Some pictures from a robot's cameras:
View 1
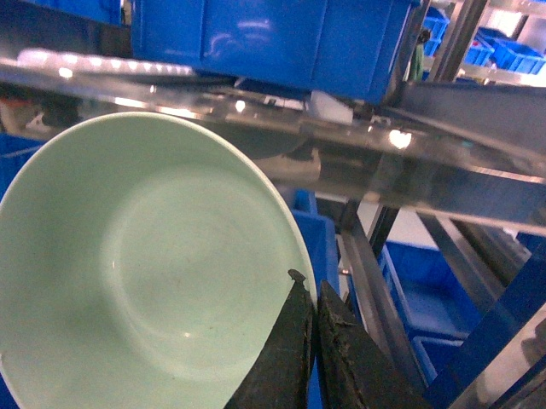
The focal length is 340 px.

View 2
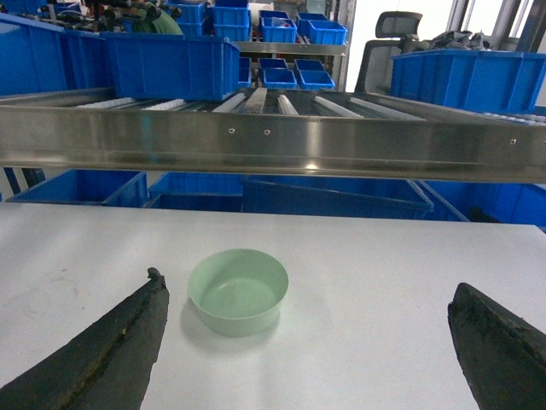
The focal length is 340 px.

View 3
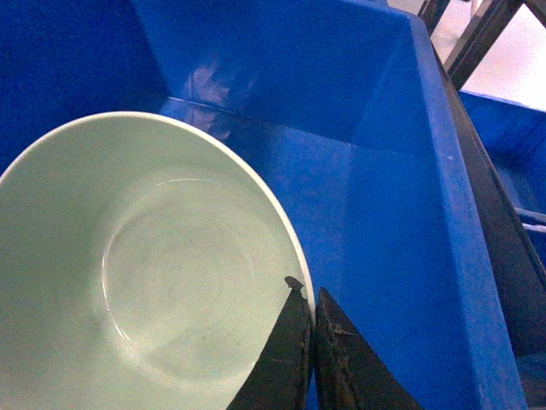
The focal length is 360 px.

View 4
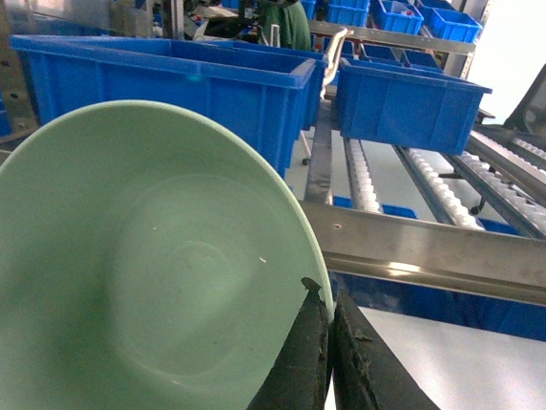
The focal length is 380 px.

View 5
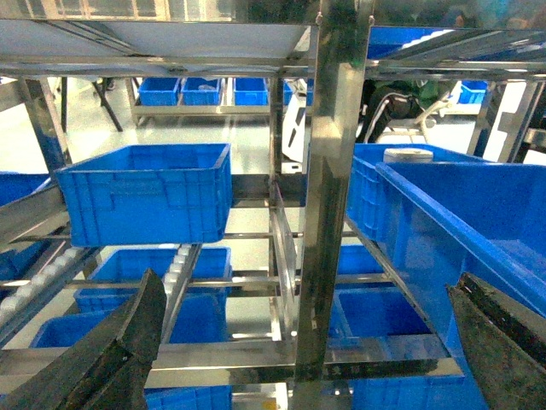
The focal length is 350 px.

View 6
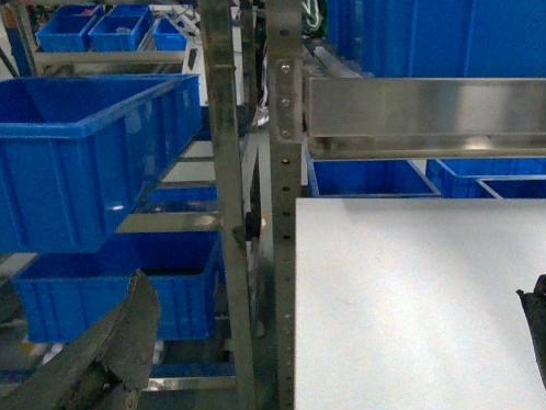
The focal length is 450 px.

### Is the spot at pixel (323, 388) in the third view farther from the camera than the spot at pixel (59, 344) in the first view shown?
no

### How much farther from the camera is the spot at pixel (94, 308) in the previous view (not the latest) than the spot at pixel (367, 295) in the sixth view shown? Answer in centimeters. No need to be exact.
50 cm

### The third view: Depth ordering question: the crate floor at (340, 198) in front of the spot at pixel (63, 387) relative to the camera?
no

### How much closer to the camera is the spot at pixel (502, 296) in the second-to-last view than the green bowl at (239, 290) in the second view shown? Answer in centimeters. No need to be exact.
36 cm

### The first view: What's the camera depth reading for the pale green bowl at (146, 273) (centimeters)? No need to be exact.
roughly 16 cm

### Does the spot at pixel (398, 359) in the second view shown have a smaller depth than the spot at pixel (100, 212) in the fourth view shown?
no

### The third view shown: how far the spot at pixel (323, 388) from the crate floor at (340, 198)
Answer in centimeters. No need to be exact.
roughly 34 cm

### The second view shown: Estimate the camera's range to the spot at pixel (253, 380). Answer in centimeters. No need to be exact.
roughly 35 cm

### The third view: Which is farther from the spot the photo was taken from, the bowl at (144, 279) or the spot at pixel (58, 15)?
the spot at pixel (58, 15)

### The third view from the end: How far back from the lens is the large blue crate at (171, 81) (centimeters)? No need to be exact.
roughly 47 cm

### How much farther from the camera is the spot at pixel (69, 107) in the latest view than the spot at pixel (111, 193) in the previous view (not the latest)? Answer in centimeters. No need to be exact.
28 cm

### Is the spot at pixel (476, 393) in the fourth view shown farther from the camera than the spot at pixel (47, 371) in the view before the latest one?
yes

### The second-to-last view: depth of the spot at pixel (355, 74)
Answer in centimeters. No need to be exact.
roughly 26 cm

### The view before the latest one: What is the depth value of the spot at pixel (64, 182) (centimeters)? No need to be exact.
roughly 66 cm

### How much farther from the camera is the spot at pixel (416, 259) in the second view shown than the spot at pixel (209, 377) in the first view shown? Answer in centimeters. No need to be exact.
39 cm

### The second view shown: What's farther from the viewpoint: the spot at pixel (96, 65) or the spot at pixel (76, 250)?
the spot at pixel (96, 65)

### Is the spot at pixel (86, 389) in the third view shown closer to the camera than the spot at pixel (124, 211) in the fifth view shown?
yes

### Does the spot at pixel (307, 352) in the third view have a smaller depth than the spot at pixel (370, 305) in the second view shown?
yes

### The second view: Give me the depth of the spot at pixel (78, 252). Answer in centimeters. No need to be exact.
roughly 51 cm

